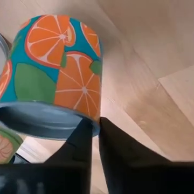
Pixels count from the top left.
Does the orange-patterned can at column 54, row 70 lie on the left-hand or right-hand side of the gripper?
Left

Give the vertical distance between the gripper's pointing direction and the orange-patterned can at column 54, row 70 in the hand-mounted camera view.
0.038m up

